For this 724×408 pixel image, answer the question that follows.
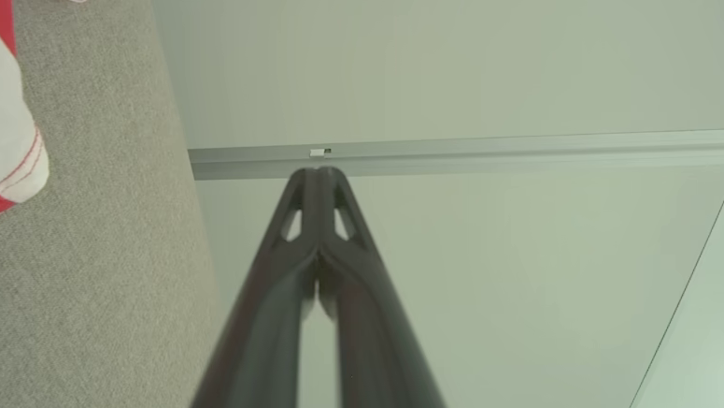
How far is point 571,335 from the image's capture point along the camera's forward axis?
1.033m

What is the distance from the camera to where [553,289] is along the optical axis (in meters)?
0.984

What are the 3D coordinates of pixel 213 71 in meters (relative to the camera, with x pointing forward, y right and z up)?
(0.683, -0.233, 0.209)

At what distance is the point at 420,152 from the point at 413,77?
5.38 inches

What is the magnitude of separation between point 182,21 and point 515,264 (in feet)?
2.481

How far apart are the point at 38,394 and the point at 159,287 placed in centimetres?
13.6

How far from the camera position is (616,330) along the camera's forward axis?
3.307 feet

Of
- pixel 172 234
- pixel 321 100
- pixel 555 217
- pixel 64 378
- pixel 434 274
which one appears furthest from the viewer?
pixel 434 274

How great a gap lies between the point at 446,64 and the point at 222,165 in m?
0.411

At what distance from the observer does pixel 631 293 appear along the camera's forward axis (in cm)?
95.4

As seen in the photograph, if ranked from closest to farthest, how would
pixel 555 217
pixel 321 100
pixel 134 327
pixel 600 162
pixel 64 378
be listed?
pixel 64 378, pixel 134 327, pixel 321 100, pixel 600 162, pixel 555 217

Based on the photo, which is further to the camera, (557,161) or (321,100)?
(557,161)

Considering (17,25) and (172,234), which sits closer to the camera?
(17,25)

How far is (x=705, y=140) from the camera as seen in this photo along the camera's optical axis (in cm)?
78.5

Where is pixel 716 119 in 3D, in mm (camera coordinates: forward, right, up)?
(764, 553, 134)

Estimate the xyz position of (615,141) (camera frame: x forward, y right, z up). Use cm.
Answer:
(77.9, 40.3, 10.2)

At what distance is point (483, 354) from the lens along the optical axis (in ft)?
3.634

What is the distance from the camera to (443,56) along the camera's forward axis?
0.693m

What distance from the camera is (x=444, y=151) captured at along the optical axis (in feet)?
2.596

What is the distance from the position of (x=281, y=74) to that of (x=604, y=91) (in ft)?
1.644

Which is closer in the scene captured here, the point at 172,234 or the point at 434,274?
the point at 172,234

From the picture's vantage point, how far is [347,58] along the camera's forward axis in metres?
0.686

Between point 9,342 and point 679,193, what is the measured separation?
947 millimetres
